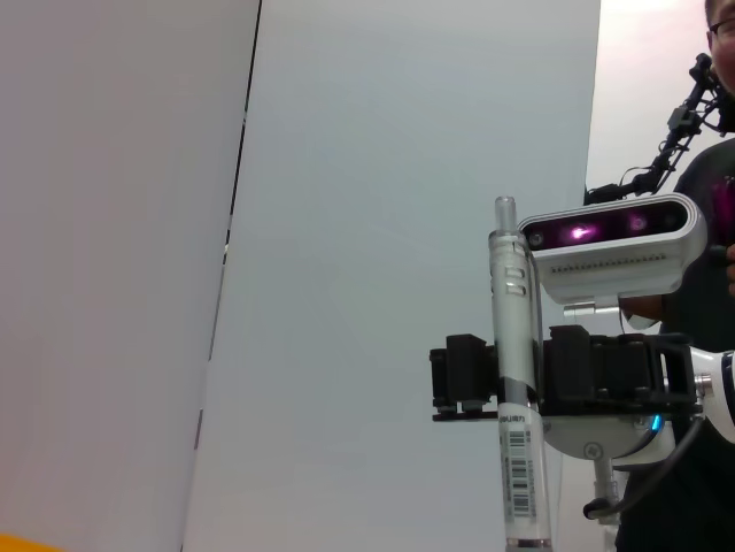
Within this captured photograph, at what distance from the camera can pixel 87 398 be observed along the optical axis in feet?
1.99

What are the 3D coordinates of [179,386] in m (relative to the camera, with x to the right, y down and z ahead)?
(-0.193, 0.116, 0.752)

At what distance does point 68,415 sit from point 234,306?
0.840 ft

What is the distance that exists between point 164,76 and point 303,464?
1.416 ft

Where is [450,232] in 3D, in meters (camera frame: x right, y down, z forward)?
(0.101, -0.052, 0.777)

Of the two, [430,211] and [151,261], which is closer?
[151,261]

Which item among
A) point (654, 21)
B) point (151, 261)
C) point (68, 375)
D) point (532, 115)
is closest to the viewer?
point (68, 375)

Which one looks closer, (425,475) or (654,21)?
(425,475)

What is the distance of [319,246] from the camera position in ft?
2.62

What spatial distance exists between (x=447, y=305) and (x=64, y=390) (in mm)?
395

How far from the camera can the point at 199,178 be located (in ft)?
2.42

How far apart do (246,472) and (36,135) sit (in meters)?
0.44

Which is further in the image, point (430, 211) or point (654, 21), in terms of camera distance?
point (654, 21)

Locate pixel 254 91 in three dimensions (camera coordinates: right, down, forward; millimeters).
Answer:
(-124, -220, 822)

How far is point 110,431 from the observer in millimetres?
646

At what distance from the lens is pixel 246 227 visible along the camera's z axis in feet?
2.66

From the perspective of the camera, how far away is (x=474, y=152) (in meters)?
0.78

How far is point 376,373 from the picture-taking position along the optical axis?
2.550 feet

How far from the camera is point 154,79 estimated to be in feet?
2.12

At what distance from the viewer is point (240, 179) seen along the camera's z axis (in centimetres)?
81.7

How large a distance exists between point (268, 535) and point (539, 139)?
0.53m

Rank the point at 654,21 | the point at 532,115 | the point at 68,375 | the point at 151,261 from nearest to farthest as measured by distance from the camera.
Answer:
the point at 68,375 < the point at 151,261 < the point at 532,115 < the point at 654,21

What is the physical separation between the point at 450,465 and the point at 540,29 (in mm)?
487
